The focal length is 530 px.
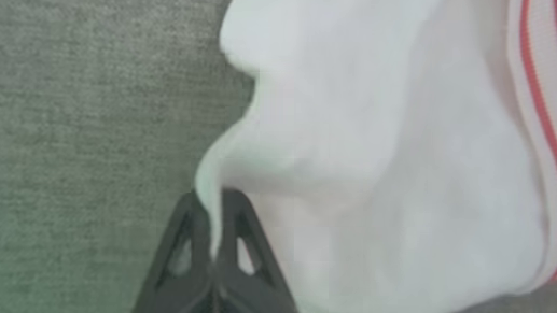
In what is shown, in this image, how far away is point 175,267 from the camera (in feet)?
0.264

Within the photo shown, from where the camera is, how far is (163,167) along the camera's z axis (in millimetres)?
110

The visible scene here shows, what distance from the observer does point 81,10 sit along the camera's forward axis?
3.97 inches

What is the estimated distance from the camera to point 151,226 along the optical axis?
0.111 m

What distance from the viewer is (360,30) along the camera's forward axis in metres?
0.112

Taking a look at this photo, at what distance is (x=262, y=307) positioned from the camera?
7.1 cm

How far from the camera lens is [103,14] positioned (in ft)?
0.336

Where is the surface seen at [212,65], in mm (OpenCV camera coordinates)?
(-14, -20, 111)

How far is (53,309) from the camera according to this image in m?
0.106

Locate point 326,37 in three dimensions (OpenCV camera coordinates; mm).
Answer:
(10, -25, 110)

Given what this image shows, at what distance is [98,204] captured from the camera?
10.6cm

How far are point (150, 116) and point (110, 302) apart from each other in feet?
0.132

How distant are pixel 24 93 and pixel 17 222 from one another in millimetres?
26

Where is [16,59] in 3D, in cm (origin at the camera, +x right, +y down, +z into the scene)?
(-5.1, -1.9, 9.7)

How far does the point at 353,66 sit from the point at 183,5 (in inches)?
1.49
